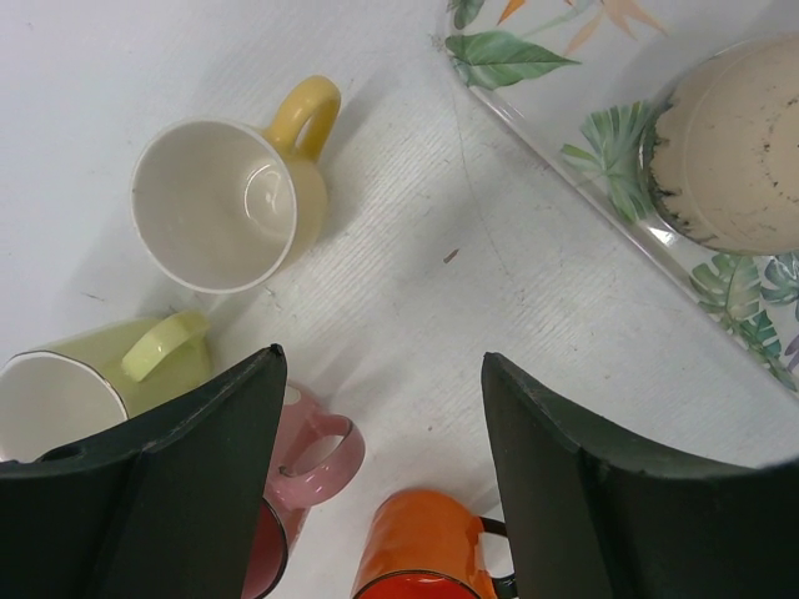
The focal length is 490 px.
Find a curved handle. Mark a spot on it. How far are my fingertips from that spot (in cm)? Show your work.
Where the fingertips would meet: at (380, 361), depth: about 14.9 cm
Curved handle: at (312, 105), depth: about 21.8 cm
Forward = object depth - fingertip depth = 21.8 - 14.9 = 6.9 cm
Right of the fingertips: about -3.2 cm
Down from the fingertips: about -10.6 cm
Distance = sqrt(forward^2 + right^2 + down^2) = sqrt(6.9^2 + (-3.2)^2 + (-10.6)^2) = 13.0 cm
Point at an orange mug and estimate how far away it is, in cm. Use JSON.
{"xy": [422, 554], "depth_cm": 29.0}
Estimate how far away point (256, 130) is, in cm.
21.6
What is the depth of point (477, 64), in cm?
28.7
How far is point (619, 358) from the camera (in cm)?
32.2
